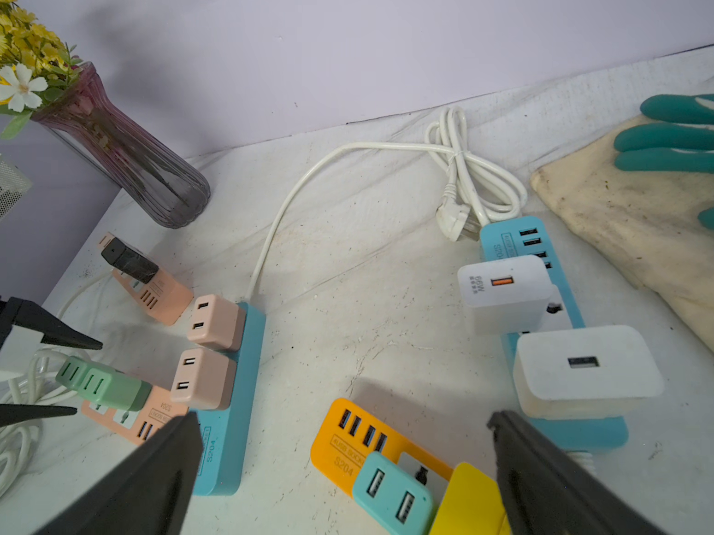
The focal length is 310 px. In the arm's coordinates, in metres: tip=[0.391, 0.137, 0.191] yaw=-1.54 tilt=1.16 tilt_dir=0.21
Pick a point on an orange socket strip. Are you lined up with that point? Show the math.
Orange socket strip: pixel (353, 435)
Going straight down, the gripper lands at: (425, 475)
Offset right in the picture: about -0.048 m
Offset up in the picture: about 0.024 m
Picture right, in the arm's axes = (cos(yaw), sin(yaw)) = (cos(-1.54), sin(-1.54)) = (0.031, -1.000)
Picture up, in the arm's axes = (-sin(yaw), cos(yaw)) = (1.000, 0.031)
Move = offset right * picture right + offset up * picture up = -0.048 * (0.031, -1.000) + 0.024 * (1.000, 0.031) = (0.023, 0.049) m
New position = tip + move = (0.391, 0.137) + (0.023, 0.049) = (0.414, 0.186) m
Distance to move = sqrt(0.023^2 + 0.049^2) = 0.054 m
Lined up (within 0.02 m)? 0.054 >= 0.02, so no
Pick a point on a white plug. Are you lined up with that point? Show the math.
White plug: pixel (507, 289)
Going straight down, the gripper lands at: (425, 475)
Offset right in the picture: about 0.073 m
Offset up in the picture: about 0.084 m
Picture right, in the arm's axes = (cos(yaw), sin(yaw)) = (cos(-1.54), sin(-1.54)) = (0.031, -1.000)
Picture up, in the arm's axes = (-sin(yaw), cos(yaw)) = (1.000, 0.031)
Move = offset right * picture right + offset up * picture up = 0.073 * (0.031, -1.000) + 0.084 * (1.000, 0.031) = (0.086, -0.070) m
New position = tip + move = (0.391, 0.137) + (0.086, -0.070) = (0.477, 0.067) m
Distance to move = sqrt(0.086^2 + (-0.070)^2) = 0.111 m
Lined up (within 0.02 m)? 0.111 >= 0.02, so no
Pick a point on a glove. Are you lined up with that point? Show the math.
Glove: pixel (698, 133)
Going straight down, the gripper lands at: (425, 475)
Offset right in the picture: about 0.243 m
Offset up in the picture: about 0.202 m
Picture right, in the arm's axes = (cos(yaw), sin(yaw)) = (cos(-1.54), sin(-1.54)) = (0.031, -1.000)
Picture up, in the arm's axes = (-sin(yaw), cos(yaw)) = (1.000, 0.031)
Move = offset right * picture right + offset up * picture up = 0.243 * (0.031, -1.000) + 0.202 * (1.000, 0.031) = (0.210, -0.237) m
New position = tip + move = (0.391, 0.137) + (0.210, -0.237) = (0.601, -0.100) m
Distance to move = sqrt(0.210^2 + (-0.237)^2) = 0.317 m
Lined up (within 0.02 m)? 0.317 >= 0.02, so no
